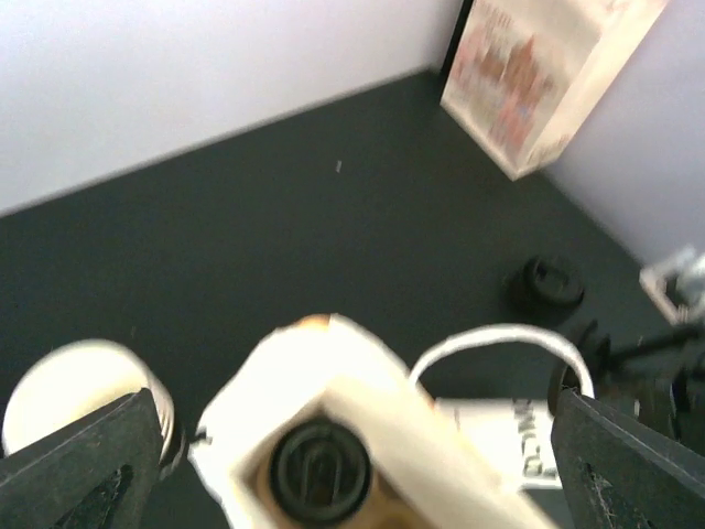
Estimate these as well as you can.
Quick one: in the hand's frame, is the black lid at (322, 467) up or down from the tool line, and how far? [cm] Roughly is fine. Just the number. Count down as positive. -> 22
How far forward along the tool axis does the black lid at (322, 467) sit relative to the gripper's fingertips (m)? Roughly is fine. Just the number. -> 0.17
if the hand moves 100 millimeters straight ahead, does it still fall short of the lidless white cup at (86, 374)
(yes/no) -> yes
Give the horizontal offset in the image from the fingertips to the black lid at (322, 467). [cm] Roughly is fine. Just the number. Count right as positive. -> -3
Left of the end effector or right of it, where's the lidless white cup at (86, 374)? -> left
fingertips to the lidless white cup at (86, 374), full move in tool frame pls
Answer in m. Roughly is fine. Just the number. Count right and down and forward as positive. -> [-0.20, 0.14, 0.18]
